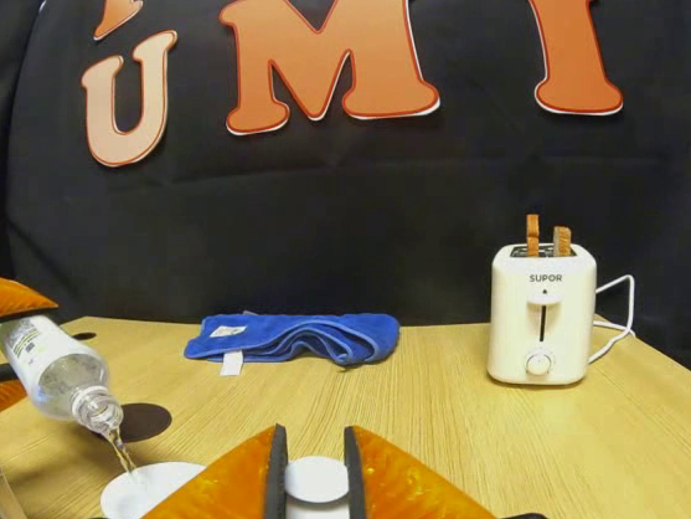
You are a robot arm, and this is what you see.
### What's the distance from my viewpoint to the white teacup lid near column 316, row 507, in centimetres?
The white teacup lid near column 316, row 507 sits about 9.8 centimetres away.

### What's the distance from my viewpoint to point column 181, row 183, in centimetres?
Point column 181, row 183 sits about 62.8 centimetres away.

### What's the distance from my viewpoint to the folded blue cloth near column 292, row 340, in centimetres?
The folded blue cloth near column 292, row 340 sits about 52.9 centimetres away.

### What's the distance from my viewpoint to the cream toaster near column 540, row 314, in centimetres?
The cream toaster near column 540, row 314 sits about 34.3 centimetres away.

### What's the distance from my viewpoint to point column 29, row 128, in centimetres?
Point column 29, row 128 sits about 71.5 centimetres away.

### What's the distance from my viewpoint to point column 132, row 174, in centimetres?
Point column 132, row 174 sits about 65.0 centimetres away.

